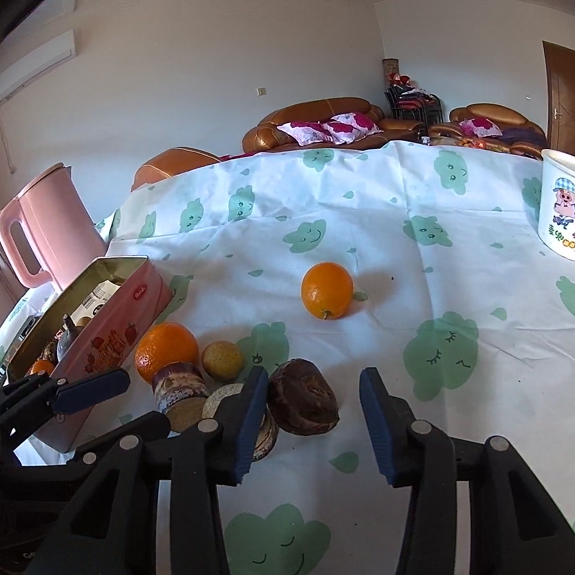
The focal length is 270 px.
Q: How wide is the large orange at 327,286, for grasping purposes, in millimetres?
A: Best guess: 34 mm.
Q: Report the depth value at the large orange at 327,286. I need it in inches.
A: The large orange at 327,286 sits about 6.8 in away.
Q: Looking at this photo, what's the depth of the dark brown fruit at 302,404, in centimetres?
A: Somewhere near 11.6 cm.
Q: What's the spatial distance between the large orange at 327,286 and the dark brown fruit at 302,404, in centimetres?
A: The distance is about 8.2 cm.
